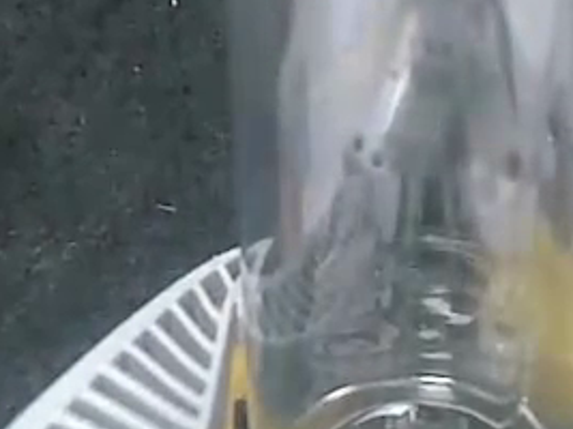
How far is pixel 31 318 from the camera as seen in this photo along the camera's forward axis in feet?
0.506

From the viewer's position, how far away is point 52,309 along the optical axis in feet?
0.504

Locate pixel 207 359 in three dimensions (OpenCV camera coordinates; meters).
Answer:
(-0.010, 0.019, 0.132)

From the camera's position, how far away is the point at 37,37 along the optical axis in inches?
5.94

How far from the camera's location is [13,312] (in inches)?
6.08

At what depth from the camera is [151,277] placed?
15.1 cm

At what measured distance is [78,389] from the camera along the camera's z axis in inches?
4.88

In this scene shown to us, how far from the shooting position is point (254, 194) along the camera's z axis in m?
0.146

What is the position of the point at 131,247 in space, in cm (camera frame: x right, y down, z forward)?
(-2.3, 0.5, 15.1)

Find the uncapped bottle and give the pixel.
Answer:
(460, 18)

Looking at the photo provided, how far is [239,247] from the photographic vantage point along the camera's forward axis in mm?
148
